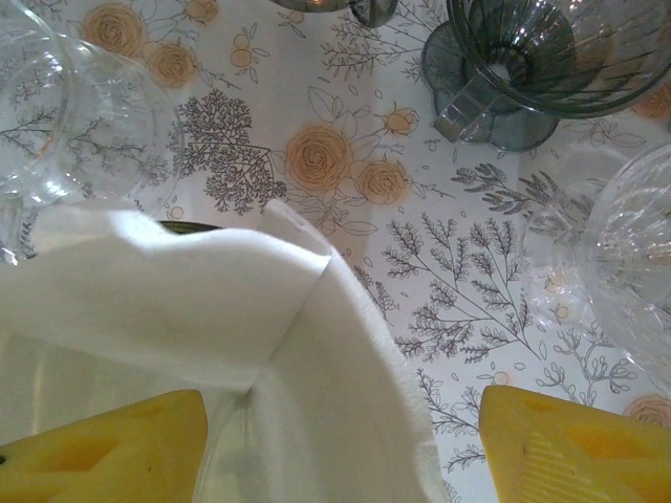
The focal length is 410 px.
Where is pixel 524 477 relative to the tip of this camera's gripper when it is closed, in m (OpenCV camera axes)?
(0.033, 0.006, -0.019)

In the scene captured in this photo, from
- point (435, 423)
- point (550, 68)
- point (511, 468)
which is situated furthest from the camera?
point (435, 423)

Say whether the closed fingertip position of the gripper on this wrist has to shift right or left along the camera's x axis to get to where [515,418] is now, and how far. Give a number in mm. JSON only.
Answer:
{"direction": "right", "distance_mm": 32}

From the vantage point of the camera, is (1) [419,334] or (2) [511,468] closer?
(2) [511,468]

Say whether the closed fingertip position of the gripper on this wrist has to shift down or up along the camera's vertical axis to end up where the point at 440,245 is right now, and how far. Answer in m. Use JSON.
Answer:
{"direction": "up", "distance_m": 0.039}

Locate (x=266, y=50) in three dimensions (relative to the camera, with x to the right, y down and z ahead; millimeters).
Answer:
(-44, -123, 249)

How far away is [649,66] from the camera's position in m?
0.173

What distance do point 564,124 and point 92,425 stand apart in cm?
27.6

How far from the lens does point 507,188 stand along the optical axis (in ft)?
0.814

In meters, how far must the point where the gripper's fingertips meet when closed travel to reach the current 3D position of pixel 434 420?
0.176

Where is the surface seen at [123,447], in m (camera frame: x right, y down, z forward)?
(-0.035, 0.032, 0.066)

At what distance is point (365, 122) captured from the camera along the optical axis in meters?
0.249

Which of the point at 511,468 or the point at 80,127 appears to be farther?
the point at 80,127

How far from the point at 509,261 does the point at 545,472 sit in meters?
0.196

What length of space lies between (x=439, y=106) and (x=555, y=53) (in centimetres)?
6.6

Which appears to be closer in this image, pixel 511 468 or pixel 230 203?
pixel 511 468

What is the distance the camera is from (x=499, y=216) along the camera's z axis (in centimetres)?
24.8

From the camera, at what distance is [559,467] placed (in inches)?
2.49

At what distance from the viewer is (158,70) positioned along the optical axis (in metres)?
0.249

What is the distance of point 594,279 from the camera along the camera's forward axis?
192 mm

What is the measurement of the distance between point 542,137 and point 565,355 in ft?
0.433

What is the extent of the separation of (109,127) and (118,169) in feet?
0.087

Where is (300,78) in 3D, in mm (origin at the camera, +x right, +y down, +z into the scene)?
(-23, -106, 249)

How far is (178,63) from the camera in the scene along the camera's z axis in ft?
0.816

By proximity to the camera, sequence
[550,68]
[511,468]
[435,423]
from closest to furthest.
[511,468] < [550,68] < [435,423]

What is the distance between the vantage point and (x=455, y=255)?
9.74 inches

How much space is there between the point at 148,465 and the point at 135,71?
25.0 centimetres
